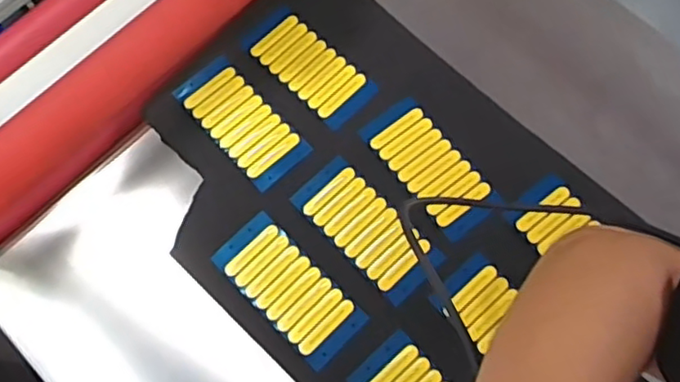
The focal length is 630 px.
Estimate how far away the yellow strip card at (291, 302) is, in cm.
49.4
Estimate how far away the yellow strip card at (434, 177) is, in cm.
51.7
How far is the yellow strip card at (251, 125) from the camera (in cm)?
53.7
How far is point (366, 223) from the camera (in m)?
0.50
